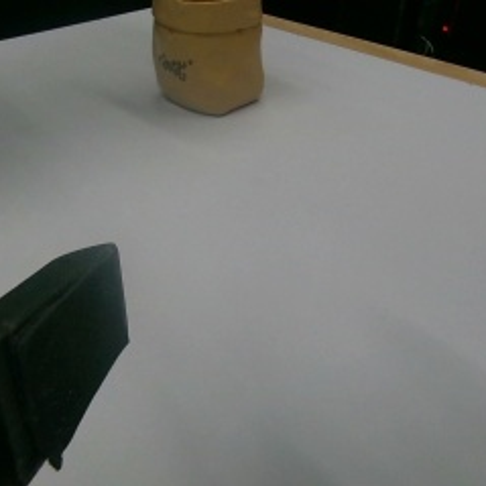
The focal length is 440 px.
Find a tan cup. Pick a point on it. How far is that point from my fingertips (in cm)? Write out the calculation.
Where the fingertips would meet: pixel (326, 269), depth ~ 11.2 cm
Tan cup: pixel (208, 62), depth ~ 29.7 cm
Forward = object depth - fingertip depth = 29.7 - 11.2 = 18.5 cm
Right of the fingertips ~ -6.5 cm
Down from the fingertips ~ -12.9 cm
Straight-line distance = sqrt(forward**2 + right**2 + down**2) = sqrt(18.5**2 + (-6.5)**2 + (-12.9)**2) = 23.5 cm
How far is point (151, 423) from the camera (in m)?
0.148
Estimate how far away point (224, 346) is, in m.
0.173
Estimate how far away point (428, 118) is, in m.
0.327
